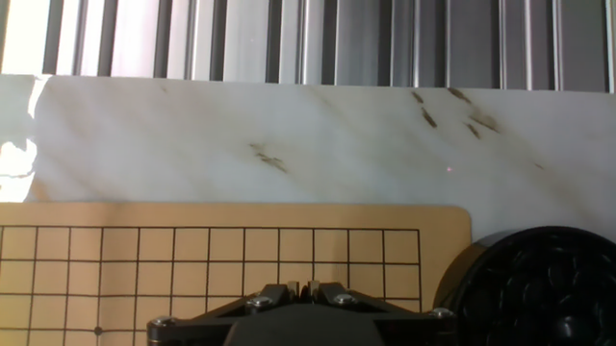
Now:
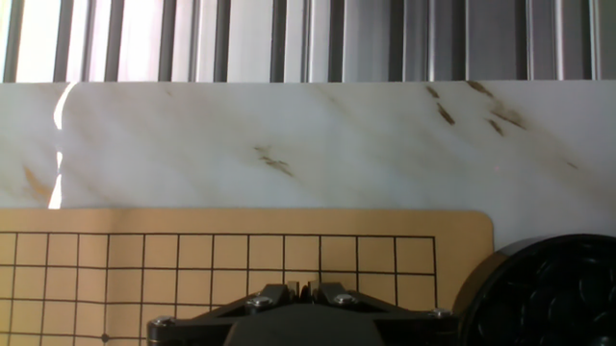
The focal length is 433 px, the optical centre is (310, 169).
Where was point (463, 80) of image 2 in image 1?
[444, 86]
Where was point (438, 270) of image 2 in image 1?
[422, 260]
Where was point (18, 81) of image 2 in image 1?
[4, 72]
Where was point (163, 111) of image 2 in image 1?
[158, 107]
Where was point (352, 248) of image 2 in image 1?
[344, 240]
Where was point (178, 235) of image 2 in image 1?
[174, 229]
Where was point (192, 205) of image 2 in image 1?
[187, 199]
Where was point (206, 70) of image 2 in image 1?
[202, 68]
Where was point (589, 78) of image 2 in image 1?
[553, 88]
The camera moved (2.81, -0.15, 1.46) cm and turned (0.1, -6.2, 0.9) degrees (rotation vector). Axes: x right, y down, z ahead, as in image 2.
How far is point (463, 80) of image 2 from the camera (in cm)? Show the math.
Same point in image 1: (444, 86)
Lens distortion: small
Without the rotation = (444, 86) rotated by (-0.1, 6.2, -0.9) degrees = (496, 81)
Disparity in x = 496 - 463 = 33 px
Pixels from centre = 496 - 310 = 186 px
Depth = (focal length × move right - pixels from centre × move ahead) / disparity = (433 × 2.81 - 186 × 1.46) / 33 = (1216.73 - 271.56) / 33 = 945.17 / 33 = 28.6 cm
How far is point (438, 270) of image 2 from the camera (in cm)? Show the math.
Same point in image 1: (422, 260)
Lens distortion: small
Without the rotation = (422, 260) rotated by (-0.1, 6.2, -0.9) degrees = (475, 262)
Disparity in x = 475 - 438 = 37 px
Pixels from centre = 475 - 310 = 165 px
Depth = (focal length × move right - pixels from centre × move ahead) / disparity = (433 × 2.81 - 165 × 1.46) / 37 = (1216.73 - 240.9) / 37 = 975.83 / 37 = 26.4 cm
